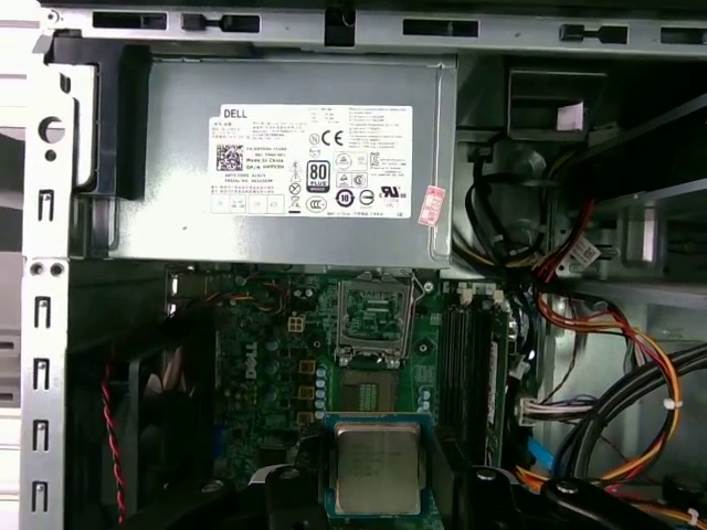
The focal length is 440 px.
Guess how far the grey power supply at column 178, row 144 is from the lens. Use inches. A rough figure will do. 7 inches
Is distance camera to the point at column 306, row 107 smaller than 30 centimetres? yes
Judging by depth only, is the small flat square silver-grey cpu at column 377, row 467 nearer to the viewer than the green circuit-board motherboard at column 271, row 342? yes
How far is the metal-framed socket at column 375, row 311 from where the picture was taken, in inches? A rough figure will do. 12 inches
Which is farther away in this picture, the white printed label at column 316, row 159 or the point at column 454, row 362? the point at column 454, row 362
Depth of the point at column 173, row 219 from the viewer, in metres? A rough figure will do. 0.17 metres
